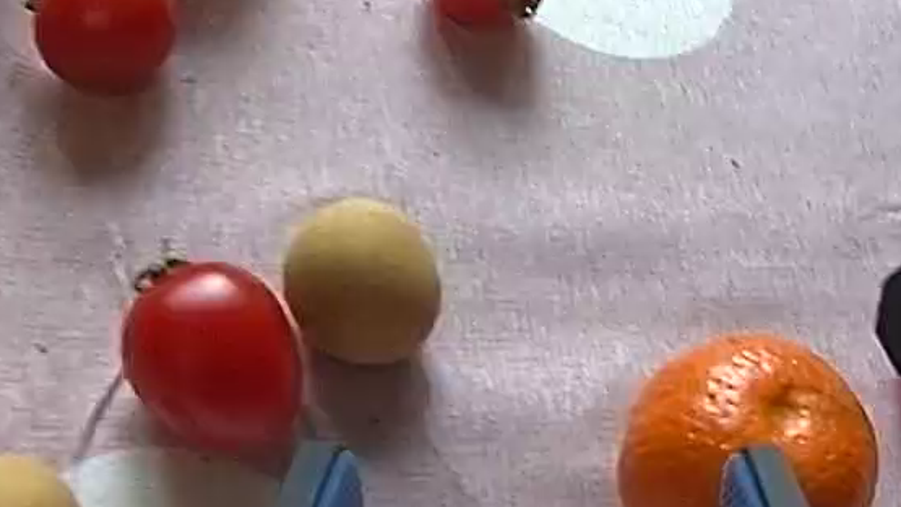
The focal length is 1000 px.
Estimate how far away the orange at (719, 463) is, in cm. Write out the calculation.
Real size ≈ 4.2 cm
Edge pixels: (620, 500), (864, 411)
Size in the image = √((864 − 620)² + (500 − 411)²) = 260 px
Distance from the camera = focal length × real size ÷ size in the image = 1000 × 4.2 ÷ 260 = 16.2 cm
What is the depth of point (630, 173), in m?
0.215
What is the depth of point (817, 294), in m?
0.210
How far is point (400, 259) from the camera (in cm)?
16.4
